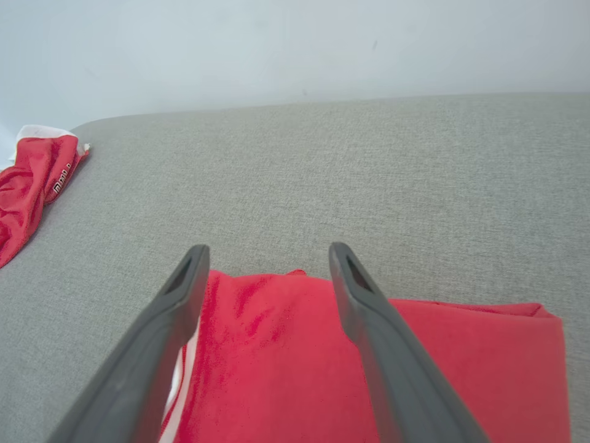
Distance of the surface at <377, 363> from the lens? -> It's roughly 6.9 centimetres from the lens.
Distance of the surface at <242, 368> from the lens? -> It's roughly 16.8 centimetres from the lens.
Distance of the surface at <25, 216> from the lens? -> It's roughly 33.3 centimetres from the lens.
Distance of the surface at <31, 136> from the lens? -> It's roughly 39.7 centimetres from the lens.
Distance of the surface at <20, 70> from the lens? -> It's roughly 67.3 centimetres from the lens.
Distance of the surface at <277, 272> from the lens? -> It's roughly 22.8 centimetres from the lens.
